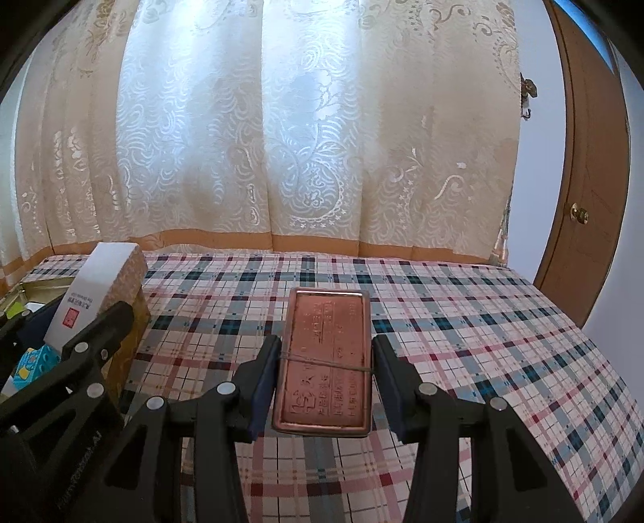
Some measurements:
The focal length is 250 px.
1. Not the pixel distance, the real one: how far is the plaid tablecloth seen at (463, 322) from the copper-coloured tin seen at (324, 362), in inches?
It's about 10 in.
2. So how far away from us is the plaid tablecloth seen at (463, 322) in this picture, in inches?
11 in from the camera.
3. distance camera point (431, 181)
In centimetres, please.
Roughly 36 cm from the viewpoint.
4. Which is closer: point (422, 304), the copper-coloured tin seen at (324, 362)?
The copper-coloured tin seen at (324, 362) is the nearer one.
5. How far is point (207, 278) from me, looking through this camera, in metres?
Maybe 0.32 m.
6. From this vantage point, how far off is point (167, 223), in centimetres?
It's about 38 cm away.
